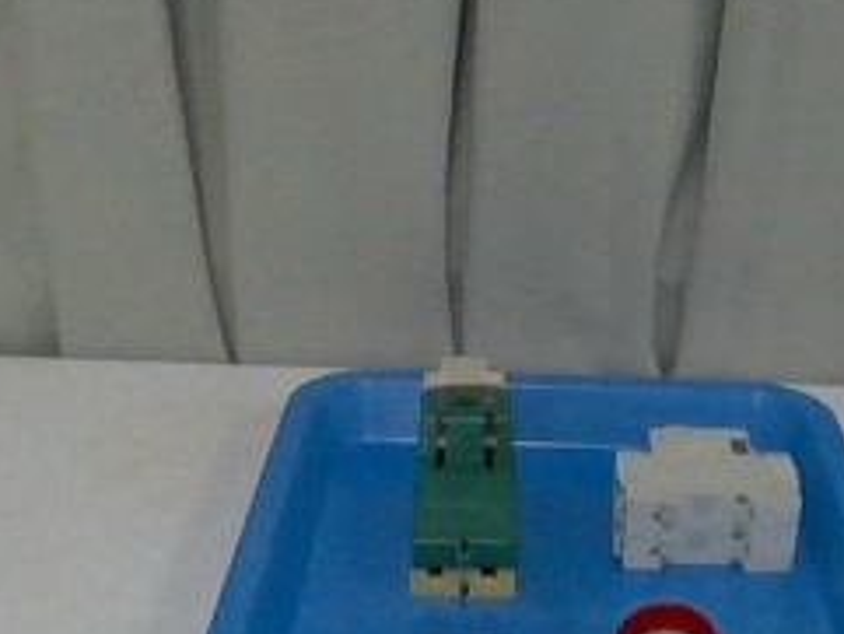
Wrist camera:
Question: Along the viewing direction, how far away is the green terminal block?
A) 0.61 metres
B) 1.83 metres
C) 1.06 metres
D) 3.16 metres
Answer: A

Question: Edge to edge, how wide is the green terminal block?
A) 0.04 metres
B) 0.08 metres
Answer: A

